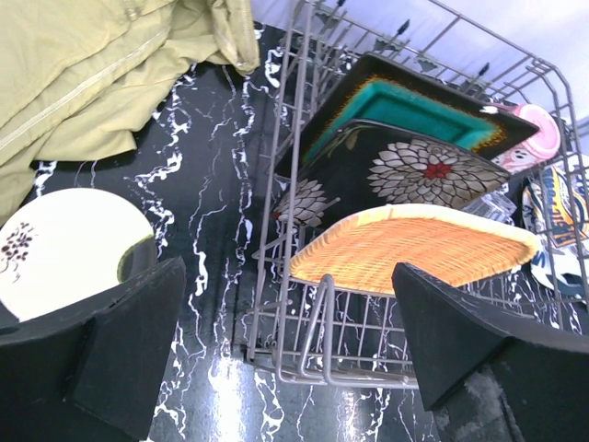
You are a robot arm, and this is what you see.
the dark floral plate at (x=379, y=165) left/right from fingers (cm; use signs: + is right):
9
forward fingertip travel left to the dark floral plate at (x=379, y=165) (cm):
20
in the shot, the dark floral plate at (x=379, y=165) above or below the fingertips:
above
